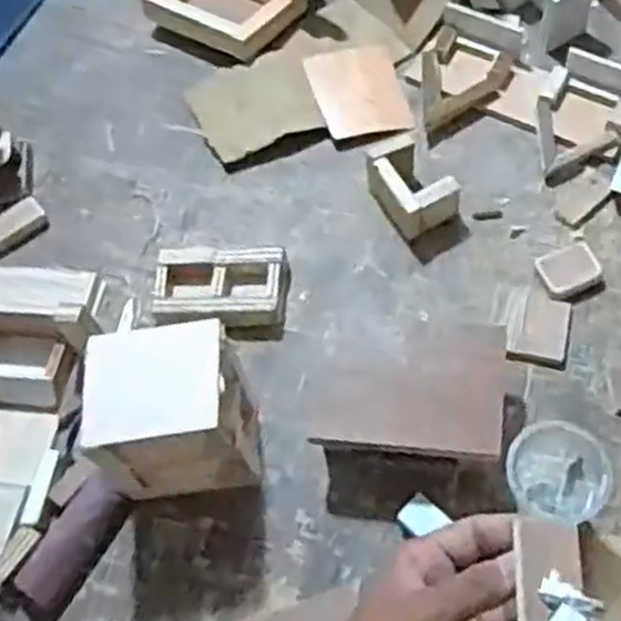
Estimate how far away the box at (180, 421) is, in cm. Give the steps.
Opposite edges: (78, 427), (259, 427)
Real span ~ 13.6 cm
Span in the image = 259 - 78 = 181 px
Focal length ~ 860 px
Depth = focal length * real span / span in the image = 860 * 13.6 / 181 = 64.6 cm
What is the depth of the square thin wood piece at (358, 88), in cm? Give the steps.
Opposite edges: (342, 46), (377, 136)
Real span ~ 10.2 cm
Span in the image = sqrt((377 - 342)**2 + (136 - 46)**2) = 97 px
Depth = focal length * real span / span in the image = 860 * 10.2 / 97 = 90.4 cm
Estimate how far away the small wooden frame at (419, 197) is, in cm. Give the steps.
Opposite edges: (384, 142), (441, 229)
Real span ~ 9.8 cm
Span in the image = sqrt((441 - 384)**2 + (229 - 142)**2) = 104 px
Depth = focal length * real span / span in the image = 860 * 9.8 / 104 = 81.0 cm
